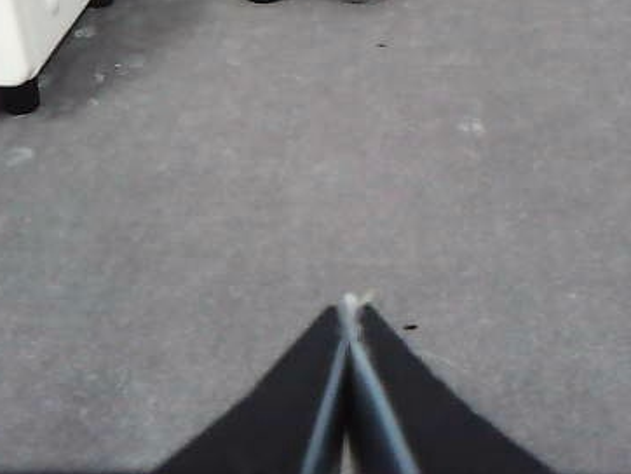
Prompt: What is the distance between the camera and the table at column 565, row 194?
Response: I'd estimate 357 mm.

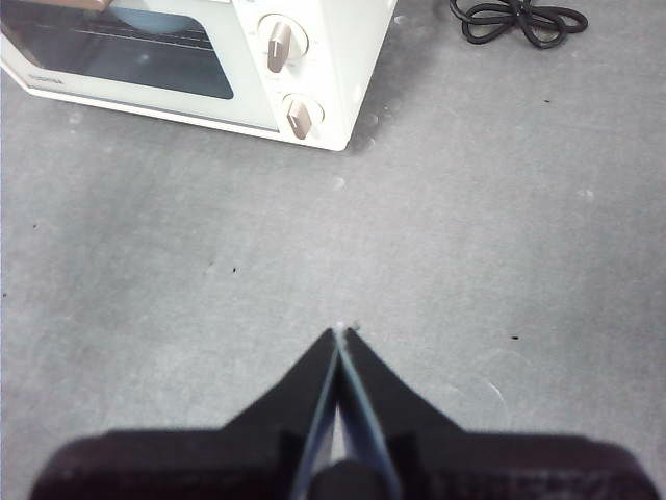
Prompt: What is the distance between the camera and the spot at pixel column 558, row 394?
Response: I'd estimate 359 mm.

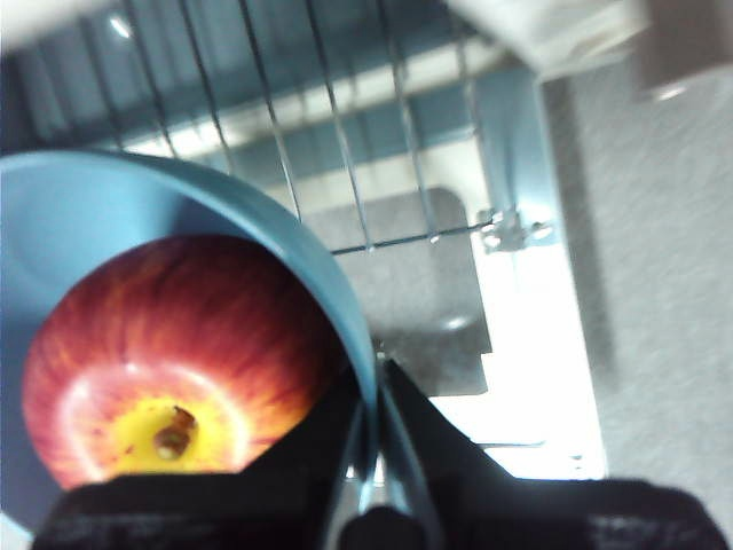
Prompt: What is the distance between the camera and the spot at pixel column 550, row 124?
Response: I'd estimate 216 mm.

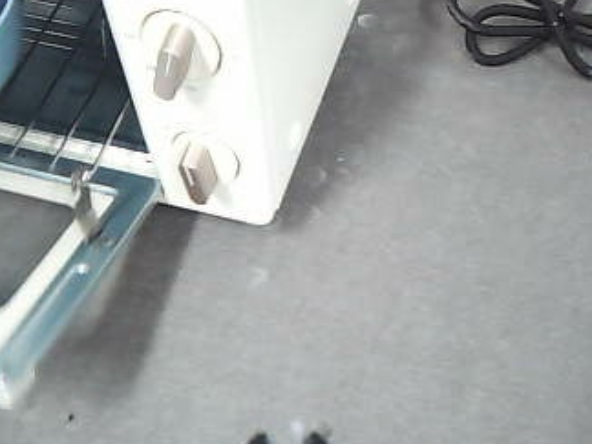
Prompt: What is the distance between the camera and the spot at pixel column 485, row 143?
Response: I'd estimate 527 mm.

